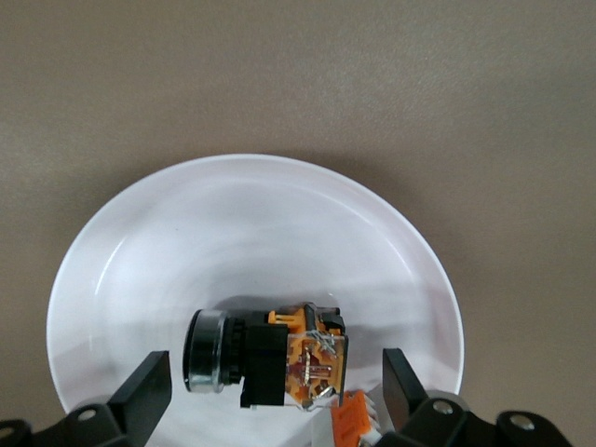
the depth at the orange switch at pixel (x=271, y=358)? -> Roughly 15.0 cm.
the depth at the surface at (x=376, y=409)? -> Roughly 17.2 cm.
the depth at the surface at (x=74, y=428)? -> Roughly 9.7 cm.
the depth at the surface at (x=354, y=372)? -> Roughly 18.1 cm.
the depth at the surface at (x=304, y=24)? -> Roughly 14.8 cm.
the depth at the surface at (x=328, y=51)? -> Roughly 15.0 cm.
